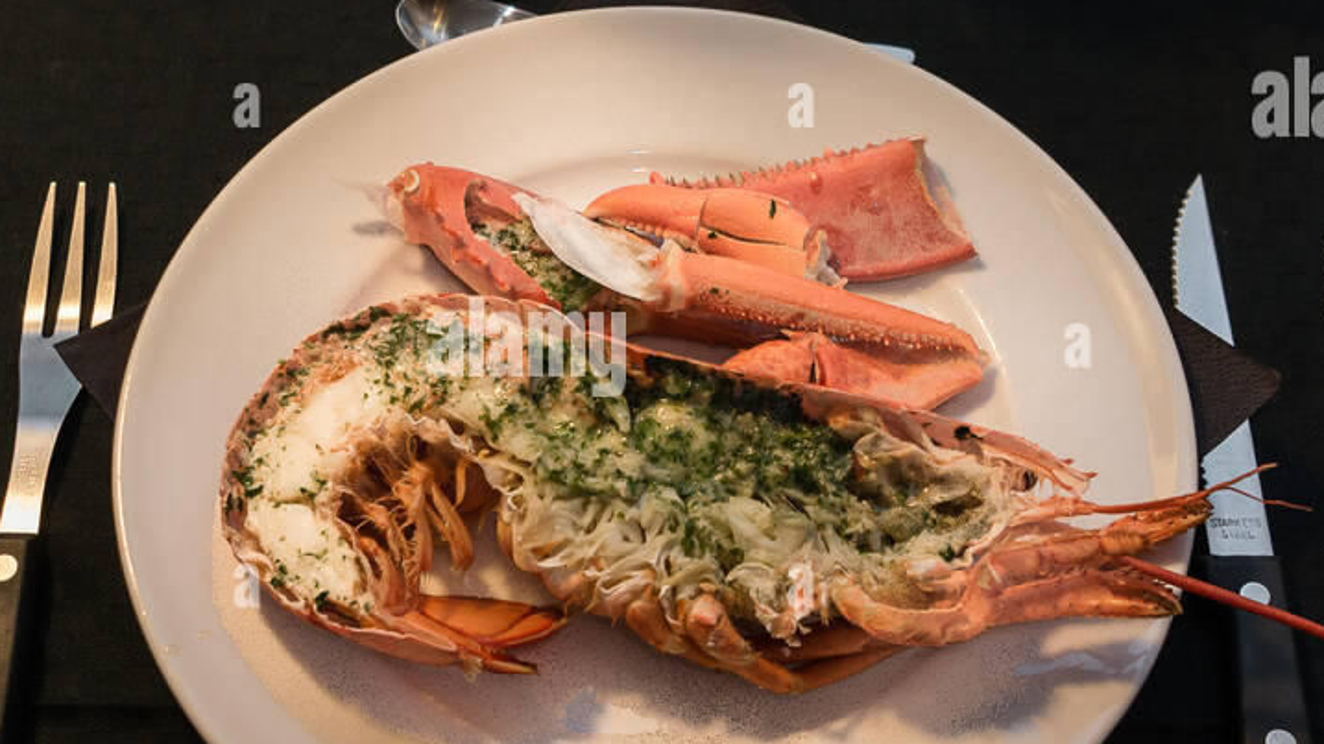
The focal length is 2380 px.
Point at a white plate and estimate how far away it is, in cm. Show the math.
Position in the image: (604, 702)
Edge pixels: (124, 530), (1190, 482)
Size in the image = sqrt((1190 - 124)^2 + (530 - 482)^2) = 1067 px
Real size: about 25.6 cm
Distance from the camera = focal length * real size / size in the image = 2380 * 25.6 / 1067 = 57.1 cm
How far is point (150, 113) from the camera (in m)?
0.70
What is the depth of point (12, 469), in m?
0.63
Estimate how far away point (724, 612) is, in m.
0.56
